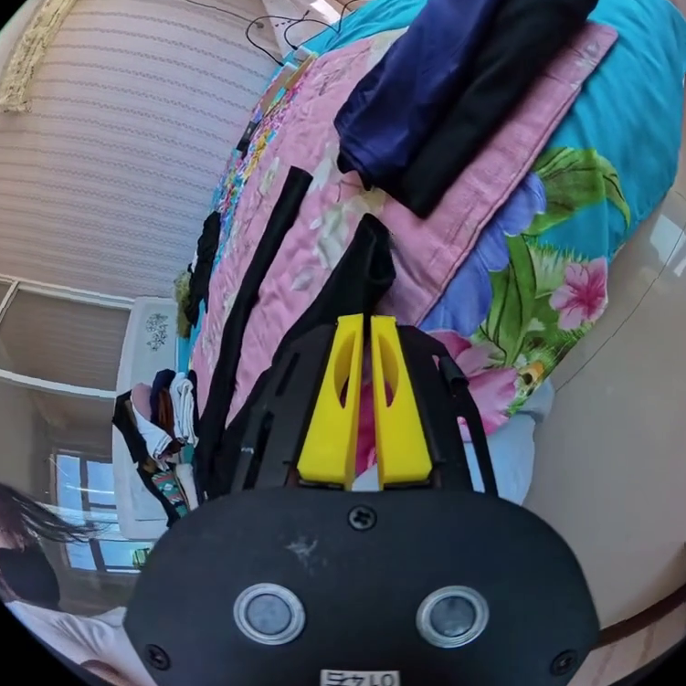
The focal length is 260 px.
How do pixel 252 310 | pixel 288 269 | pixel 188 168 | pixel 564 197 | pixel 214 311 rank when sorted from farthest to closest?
1. pixel 188 168
2. pixel 214 311
3. pixel 252 310
4. pixel 288 269
5. pixel 564 197

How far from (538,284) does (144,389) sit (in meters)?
1.383

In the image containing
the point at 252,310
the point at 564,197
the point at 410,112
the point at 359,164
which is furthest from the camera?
the point at 252,310

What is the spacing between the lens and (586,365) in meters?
0.482

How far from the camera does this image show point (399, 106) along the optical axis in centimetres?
17.6

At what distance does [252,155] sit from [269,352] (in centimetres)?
93.8

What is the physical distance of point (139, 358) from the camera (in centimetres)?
171.2

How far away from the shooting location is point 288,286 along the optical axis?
1.328 ft

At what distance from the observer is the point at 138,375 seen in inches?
63.93

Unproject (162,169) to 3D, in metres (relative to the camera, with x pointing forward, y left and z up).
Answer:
(1.338, 1.370, 1.210)

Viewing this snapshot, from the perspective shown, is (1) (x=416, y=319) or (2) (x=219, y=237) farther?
(2) (x=219, y=237)

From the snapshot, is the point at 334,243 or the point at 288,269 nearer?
the point at 334,243

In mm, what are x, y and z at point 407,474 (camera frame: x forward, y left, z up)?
(61, -16, -35)

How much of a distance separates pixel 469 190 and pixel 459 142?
0.138ft

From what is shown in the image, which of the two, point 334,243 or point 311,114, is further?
point 311,114

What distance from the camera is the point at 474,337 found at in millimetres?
208

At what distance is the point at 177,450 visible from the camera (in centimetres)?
102.3

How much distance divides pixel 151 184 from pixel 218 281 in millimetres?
1446

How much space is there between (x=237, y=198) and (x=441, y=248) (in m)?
0.960

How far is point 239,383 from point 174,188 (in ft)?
6.154

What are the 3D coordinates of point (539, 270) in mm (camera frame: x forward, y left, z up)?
(156, -152, 53)

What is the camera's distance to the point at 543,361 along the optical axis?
19.8 cm

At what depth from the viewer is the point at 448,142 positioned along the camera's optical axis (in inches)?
6.18
